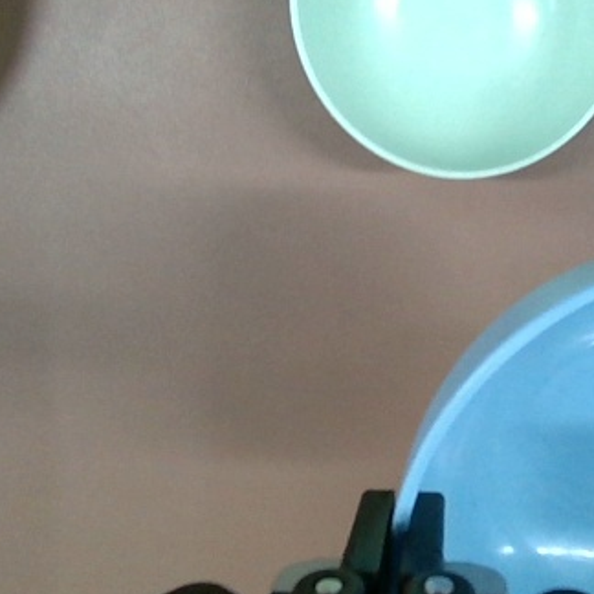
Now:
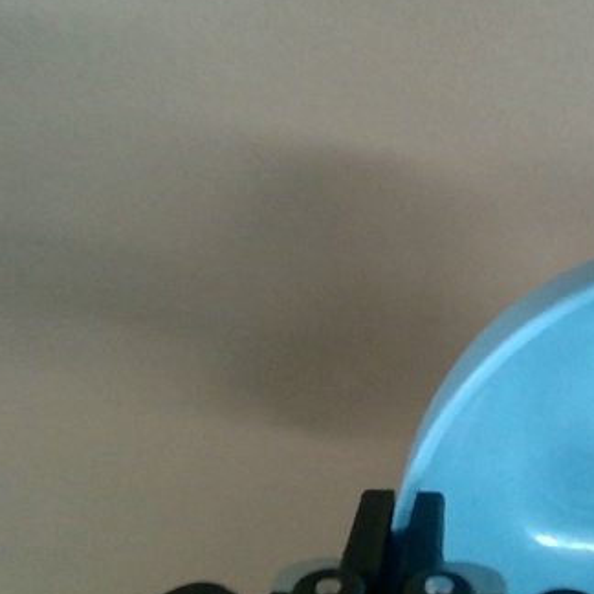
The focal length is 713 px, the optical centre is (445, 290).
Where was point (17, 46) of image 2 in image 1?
[335, 314]
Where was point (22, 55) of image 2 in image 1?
[340, 321]
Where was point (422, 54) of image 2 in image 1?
out of view
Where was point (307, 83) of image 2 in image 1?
hidden
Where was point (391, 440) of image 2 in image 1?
out of view
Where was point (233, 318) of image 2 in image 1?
hidden
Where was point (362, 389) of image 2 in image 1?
out of view
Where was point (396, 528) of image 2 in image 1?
on the gripper
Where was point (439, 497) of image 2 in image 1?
on the gripper
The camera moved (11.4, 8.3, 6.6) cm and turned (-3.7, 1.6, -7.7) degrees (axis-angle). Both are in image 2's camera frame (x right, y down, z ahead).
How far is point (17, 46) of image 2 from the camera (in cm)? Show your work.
In image 1: (335, 314)
Lens distortion: small
With the camera's turn undone = (335, 314) rotated by (3.7, -1.6, 7.7) degrees = (315, 252)
Disparity in x = 315 - 17 = 298 px
Pixels from centre = 315 - 445 = -130 px
Depth = (focal length * move right - pixels from centre * move ahead) / disparity = (713 * 11.4 - (-130) * 6.6) / 298 = (8128.2 - (-858)) / 298 = 8986.2 / 298 = 30.2 cm
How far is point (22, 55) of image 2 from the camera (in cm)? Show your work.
In image 1: (340, 321)
Lens distortion: small
With the camera's turn undone = (340, 321) rotated by (3.7, -1.6, 7.7) degrees = (319, 259)
Disparity in x = 319 - 22 = 297 px
Pixels from centre = 319 - 445 = -126 px
Depth = (focal length * move right - pixels from centre * move ahead) / disparity = (713 * 11.4 - (-126) * 6.6) / 297 = (8128.2 - (-831.6)) / 297 = 8959.8 / 297 = 30.2 cm
